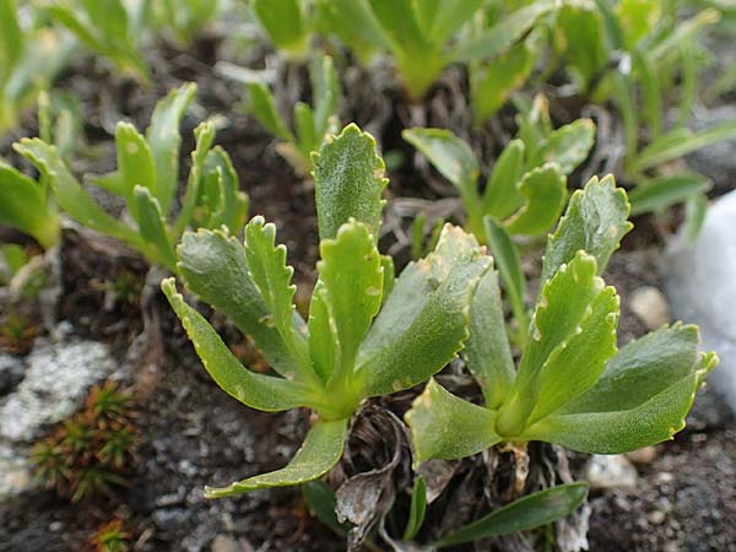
Length of the light green leaf at 627,422 (longest side)? A rough figure will do. I'd guess 25 mm.
How far away from the viewer does the small stone at 610,472 sit? A rough figure will do. It's roughly 182 mm from the lens.
Planning a pinch grasp on the light green leaf at 627,422: how wide is it? A rough figure will do. About 8 mm.
